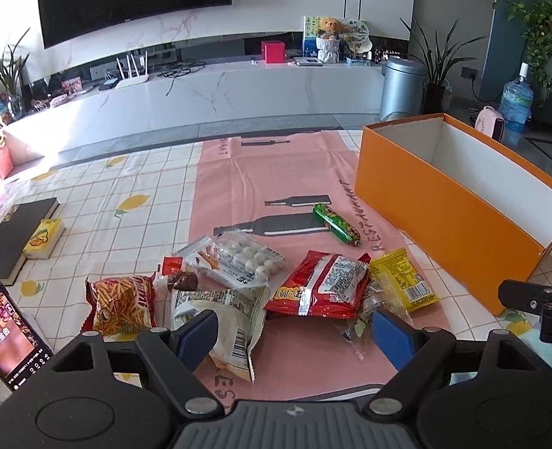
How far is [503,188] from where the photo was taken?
426 millimetres

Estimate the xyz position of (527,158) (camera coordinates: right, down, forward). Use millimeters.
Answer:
(1604, -451, 1510)

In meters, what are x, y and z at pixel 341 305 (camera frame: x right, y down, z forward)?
(0.058, 0.071, 0.267)

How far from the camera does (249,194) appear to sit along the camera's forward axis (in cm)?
47.8

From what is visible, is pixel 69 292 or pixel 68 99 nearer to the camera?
pixel 69 292

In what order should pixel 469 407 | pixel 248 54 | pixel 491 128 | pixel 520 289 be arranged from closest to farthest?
pixel 469 407
pixel 520 289
pixel 491 128
pixel 248 54

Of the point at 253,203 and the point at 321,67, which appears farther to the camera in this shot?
the point at 321,67

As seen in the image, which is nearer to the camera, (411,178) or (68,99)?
(411,178)

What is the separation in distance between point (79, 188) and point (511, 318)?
729 mm

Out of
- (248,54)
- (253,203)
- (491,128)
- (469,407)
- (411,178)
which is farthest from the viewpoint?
(248,54)

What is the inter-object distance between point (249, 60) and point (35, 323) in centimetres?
184.3

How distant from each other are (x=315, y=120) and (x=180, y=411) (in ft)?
5.89

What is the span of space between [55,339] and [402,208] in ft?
1.54

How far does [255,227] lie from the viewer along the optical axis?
42.5 cm

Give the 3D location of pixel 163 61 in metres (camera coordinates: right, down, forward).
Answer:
(-0.695, -0.993, 1.647)

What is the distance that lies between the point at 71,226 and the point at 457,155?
0.68 meters

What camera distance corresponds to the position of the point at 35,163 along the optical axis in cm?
155.1

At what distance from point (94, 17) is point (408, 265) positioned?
6.450ft

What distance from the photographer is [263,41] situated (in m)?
1.69

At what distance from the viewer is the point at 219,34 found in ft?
5.26

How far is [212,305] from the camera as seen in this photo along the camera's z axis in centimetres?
25.9

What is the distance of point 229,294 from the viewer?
0.27 metres

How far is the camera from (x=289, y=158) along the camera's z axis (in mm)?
558
